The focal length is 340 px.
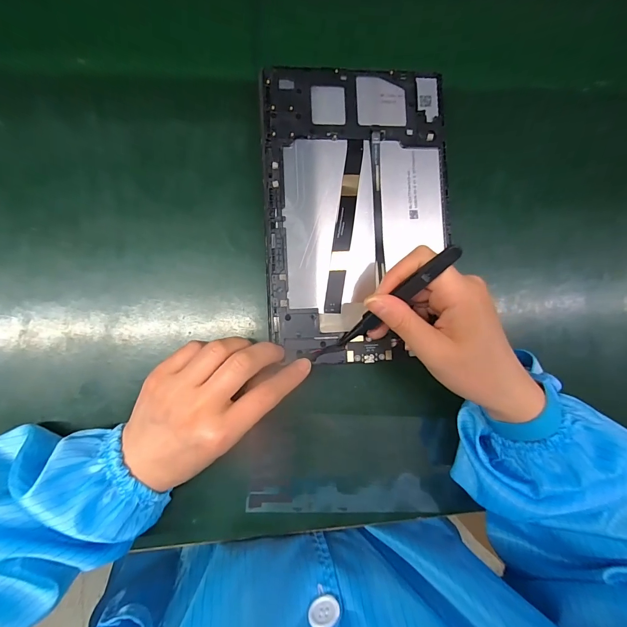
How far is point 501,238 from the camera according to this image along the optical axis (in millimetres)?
324

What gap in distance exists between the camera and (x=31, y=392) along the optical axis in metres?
0.273

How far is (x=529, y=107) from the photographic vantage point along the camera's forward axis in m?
0.338

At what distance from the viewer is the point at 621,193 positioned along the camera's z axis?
345mm

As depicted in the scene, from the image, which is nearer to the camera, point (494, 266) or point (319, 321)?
point (319, 321)

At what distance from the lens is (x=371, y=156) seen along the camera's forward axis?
0.932 ft

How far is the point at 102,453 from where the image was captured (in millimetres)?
231

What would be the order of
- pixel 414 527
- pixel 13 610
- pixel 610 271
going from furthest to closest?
pixel 610 271 → pixel 414 527 → pixel 13 610

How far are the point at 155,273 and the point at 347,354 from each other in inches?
6.85

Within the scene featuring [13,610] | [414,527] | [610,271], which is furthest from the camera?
[610,271]

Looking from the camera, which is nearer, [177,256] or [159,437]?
[159,437]

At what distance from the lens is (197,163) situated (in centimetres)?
29.9

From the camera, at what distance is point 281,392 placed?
24.2 cm

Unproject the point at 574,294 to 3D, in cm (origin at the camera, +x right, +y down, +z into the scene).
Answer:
(24.9, -1.8, 32.6)

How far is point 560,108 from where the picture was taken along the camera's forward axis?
0.339m

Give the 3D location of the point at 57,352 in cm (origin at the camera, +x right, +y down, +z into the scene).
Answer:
(-20.6, 3.1, 27.5)

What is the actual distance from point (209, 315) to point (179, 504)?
158 millimetres

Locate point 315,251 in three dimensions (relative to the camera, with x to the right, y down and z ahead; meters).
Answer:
(0.002, -0.050, 0.277)

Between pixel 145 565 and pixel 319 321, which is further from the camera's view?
pixel 145 565

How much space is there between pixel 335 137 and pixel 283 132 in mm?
43

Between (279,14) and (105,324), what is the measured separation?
12.73 inches

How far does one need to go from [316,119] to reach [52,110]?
21.9 cm

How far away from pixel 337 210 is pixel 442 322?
123mm
